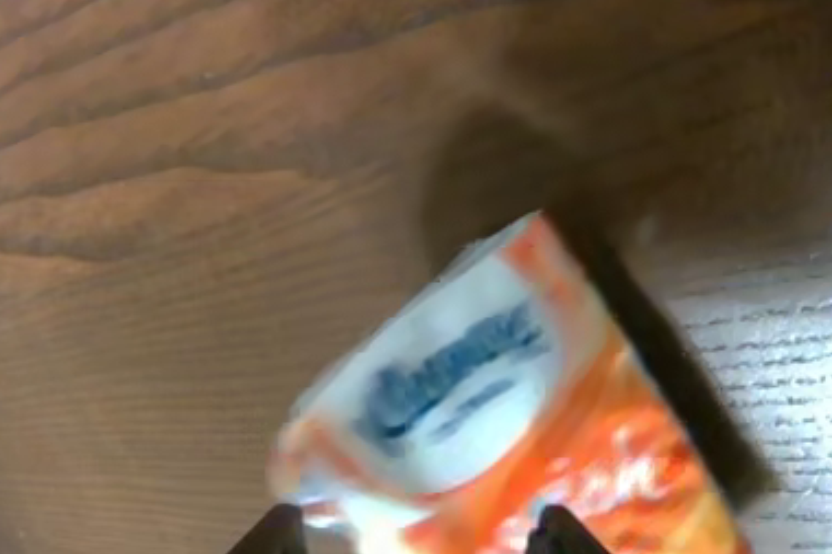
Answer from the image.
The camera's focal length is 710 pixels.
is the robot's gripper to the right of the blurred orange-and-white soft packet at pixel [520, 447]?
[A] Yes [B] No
B
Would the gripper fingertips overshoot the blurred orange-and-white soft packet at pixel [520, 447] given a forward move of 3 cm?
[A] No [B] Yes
B
